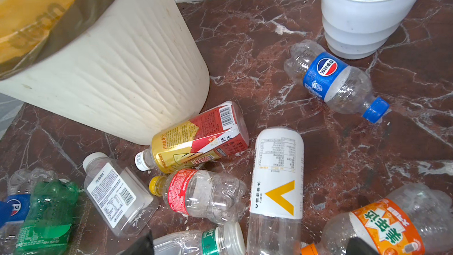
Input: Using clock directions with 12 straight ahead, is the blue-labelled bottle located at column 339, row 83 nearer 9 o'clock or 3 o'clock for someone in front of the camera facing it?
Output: 9 o'clock
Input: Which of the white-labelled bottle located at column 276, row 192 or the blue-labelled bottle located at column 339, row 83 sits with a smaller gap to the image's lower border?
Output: The white-labelled bottle
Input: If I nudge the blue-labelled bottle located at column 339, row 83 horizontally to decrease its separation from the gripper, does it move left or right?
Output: Left
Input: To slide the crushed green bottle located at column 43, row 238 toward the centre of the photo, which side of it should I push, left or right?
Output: Left
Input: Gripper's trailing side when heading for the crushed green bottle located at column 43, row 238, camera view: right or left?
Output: Right
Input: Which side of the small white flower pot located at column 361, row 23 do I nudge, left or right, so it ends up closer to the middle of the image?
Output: Right
